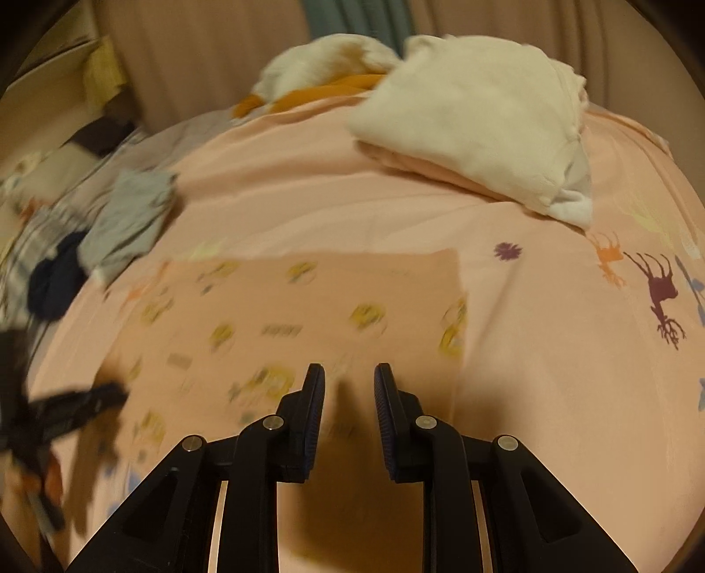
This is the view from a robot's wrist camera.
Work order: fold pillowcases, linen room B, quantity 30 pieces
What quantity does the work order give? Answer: 30 pieces
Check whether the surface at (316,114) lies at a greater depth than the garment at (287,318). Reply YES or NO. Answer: YES
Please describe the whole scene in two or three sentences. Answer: A bed is covered with a peach sheet that has animal and plant prints, and a piece of cloth with yellow patterns is spread out on it. A cream pillow lies toward the back, with more fabric and bedding heaped to the left and curtains behind. Black gripper jaws are in the foreground, and part of another black gripper shows at the left edge.
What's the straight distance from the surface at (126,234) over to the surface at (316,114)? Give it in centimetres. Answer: 41.2 cm
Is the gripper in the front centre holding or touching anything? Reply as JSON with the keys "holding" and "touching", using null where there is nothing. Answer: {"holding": null, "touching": null}
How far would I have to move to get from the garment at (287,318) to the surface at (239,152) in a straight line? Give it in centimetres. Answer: 35.1 cm
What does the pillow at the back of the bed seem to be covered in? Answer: It seems to be covered in a soft, cream-coloured fabric.
